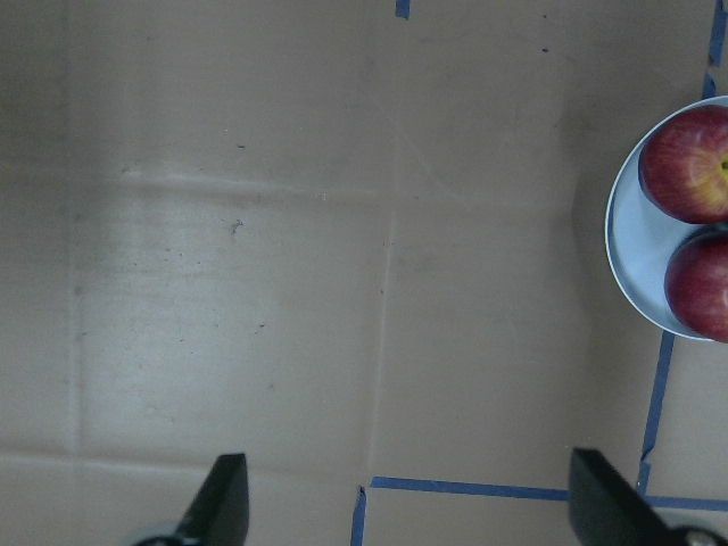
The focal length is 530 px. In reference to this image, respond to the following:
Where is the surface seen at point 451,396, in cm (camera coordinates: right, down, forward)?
(6.9, 10.0, 43.0)

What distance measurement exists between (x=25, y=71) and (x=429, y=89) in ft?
0.991

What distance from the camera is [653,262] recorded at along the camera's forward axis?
40.8 cm

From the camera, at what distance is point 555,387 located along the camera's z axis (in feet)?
1.408

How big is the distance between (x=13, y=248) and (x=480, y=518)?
1.434ft

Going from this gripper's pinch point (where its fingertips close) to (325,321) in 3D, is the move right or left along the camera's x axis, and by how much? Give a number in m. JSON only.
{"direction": "left", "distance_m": 0.044}

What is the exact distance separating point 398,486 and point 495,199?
0.248 meters

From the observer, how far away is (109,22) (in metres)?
0.388

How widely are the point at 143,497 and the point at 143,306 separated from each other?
16.4cm

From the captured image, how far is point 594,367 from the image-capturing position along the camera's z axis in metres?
0.427

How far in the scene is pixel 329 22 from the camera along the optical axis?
38.8 centimetres

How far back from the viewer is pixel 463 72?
39.3cm

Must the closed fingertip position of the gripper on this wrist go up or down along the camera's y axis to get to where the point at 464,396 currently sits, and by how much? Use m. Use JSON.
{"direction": "down", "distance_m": 0.043}

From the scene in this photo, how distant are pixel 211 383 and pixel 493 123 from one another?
301 mm

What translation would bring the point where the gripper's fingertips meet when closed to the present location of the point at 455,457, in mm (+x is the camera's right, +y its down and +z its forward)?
(62, 95, 278)

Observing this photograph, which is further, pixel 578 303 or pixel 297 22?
pixel 578 303

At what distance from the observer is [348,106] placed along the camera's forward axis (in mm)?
397

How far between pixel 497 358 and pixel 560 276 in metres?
0.081

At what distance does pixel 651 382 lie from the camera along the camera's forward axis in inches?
16.87

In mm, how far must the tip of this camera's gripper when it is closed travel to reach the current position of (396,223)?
268

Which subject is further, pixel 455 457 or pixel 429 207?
pixel 455 457

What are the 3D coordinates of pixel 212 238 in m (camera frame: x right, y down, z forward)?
(-0.120, -0.027, 0.411)

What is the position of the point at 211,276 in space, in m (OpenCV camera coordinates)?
(-0.122, 0.003, 0.416)

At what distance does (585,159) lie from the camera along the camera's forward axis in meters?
0.402

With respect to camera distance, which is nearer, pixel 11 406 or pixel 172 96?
pixel 172 96
